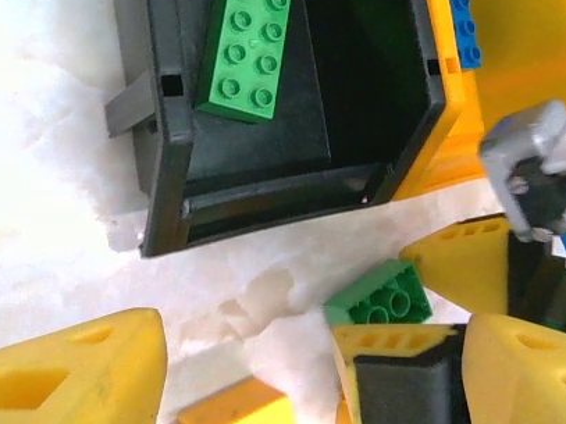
Input: Suppose a hand passes sideways just in front of the lens, blocking the green brick near column 251, row 9 earlier than the blue brick near column 466, row 38. From which side, right or left, did it enter?
Output: Left.
Input: Someone behind the camera is looking at the green brick near column 251, row 9. Which way should they turn their head to see the blue brick near column 466, row 38, left or right?
Output: Right.
